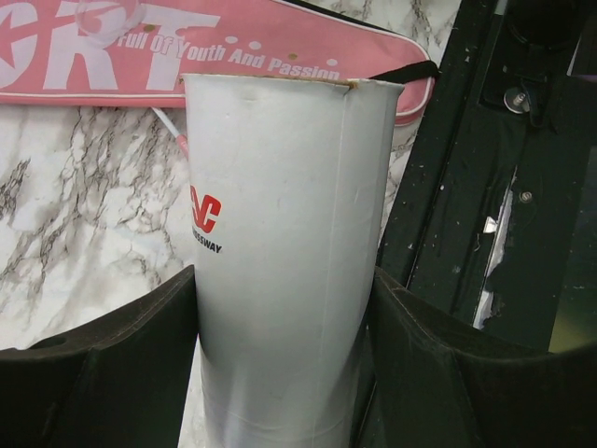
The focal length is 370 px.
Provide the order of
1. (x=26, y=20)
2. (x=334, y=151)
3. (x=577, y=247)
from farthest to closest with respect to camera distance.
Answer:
(x=26, y=20) > (x=577, y=247) > (x=334, y=151)

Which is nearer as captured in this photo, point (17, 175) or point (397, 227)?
point (397, 227)

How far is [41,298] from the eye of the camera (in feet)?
1.150

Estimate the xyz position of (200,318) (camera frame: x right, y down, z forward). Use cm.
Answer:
(-3.5, 3.1, 12.7)

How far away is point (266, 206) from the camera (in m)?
0.094

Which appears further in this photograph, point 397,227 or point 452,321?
point 397,227

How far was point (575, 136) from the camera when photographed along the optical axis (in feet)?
1.132

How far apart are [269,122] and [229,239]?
3.4 centimetres

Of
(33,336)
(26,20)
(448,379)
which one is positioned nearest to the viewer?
(448,379)

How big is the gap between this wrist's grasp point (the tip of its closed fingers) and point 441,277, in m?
0.224

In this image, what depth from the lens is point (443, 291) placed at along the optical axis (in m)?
0.324

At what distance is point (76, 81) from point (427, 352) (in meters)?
0.419

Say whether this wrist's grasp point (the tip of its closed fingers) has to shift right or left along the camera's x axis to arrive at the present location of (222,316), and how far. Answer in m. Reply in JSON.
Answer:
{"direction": "left", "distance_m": 0.018}

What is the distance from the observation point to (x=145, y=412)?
89 mm

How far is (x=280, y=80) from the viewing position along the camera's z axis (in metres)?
0.083

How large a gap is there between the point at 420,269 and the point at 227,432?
0.809 ft

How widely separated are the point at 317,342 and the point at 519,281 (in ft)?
0.922

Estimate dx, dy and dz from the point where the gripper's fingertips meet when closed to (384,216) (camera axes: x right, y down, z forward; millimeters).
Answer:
(85, -31, 195)

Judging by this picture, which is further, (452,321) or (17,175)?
(17,175)

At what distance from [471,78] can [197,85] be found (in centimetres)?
36.5

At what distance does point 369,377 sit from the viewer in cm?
31.6

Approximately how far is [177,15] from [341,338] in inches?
15.25

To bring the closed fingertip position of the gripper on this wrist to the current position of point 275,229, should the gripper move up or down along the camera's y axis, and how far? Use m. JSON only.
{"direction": "up", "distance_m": 0.019}

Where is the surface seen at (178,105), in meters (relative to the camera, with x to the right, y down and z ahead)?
(-0.117, -0.118, 0.348)

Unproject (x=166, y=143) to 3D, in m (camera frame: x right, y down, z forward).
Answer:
(-0.140, -0.089, 0.380)

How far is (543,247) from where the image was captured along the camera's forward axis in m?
0.324

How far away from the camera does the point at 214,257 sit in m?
0.106
